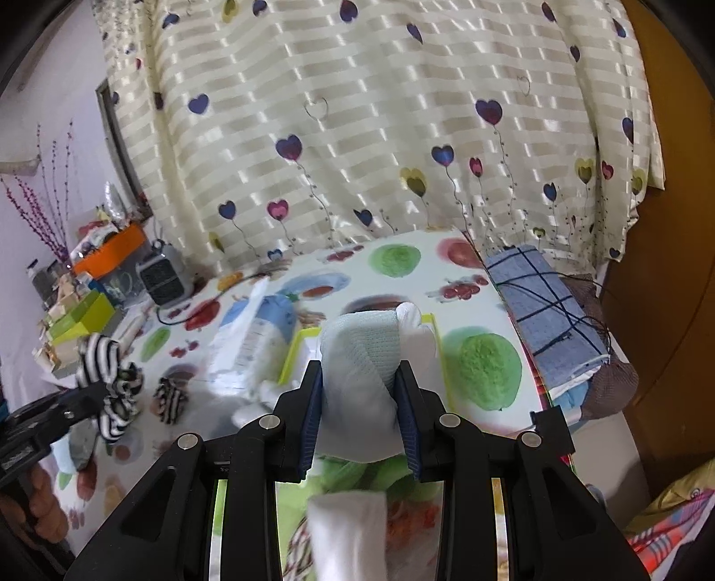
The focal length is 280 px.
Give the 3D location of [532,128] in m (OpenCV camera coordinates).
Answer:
(0.398, -0.388, 0.433)

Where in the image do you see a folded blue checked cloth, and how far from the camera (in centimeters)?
(544, 308), 48.2 centimeters

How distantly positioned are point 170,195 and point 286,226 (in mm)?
312

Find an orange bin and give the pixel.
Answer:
[111, 246]

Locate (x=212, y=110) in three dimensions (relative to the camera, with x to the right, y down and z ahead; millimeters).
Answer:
(-315, -416, 436)

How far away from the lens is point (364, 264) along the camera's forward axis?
1.481 ft

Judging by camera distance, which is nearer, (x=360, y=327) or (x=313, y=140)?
(x=360, y=327)

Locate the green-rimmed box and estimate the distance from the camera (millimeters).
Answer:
(293, 353), 286 millimeters

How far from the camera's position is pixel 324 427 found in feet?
0.351

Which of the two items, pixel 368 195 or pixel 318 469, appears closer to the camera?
pixel 318 469

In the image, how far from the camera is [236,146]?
50.4 centimetres

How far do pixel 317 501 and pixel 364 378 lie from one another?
0.097 meters

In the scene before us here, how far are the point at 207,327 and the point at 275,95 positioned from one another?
0.484 metres

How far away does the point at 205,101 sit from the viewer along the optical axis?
41.7cm

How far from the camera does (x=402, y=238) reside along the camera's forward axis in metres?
0.483

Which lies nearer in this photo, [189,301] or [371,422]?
[371,422]

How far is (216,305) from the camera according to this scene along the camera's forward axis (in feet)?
1.565

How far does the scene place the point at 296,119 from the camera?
47.5 centimetres

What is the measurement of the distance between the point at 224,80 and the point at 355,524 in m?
0.737

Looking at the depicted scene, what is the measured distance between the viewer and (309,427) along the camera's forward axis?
0.079 m
